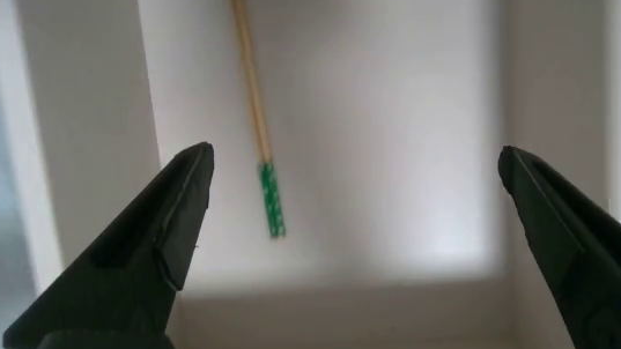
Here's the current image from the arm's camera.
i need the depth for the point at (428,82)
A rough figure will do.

about 33 centimetres

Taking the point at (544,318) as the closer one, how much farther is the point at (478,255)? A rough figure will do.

about 5 centimetres

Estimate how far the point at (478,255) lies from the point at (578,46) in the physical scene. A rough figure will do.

about 20 centimetres

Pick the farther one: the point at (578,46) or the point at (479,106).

the point at (479,106)

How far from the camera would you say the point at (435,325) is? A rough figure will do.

about 36 centimetres

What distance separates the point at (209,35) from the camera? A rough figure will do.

about 34 centimetres

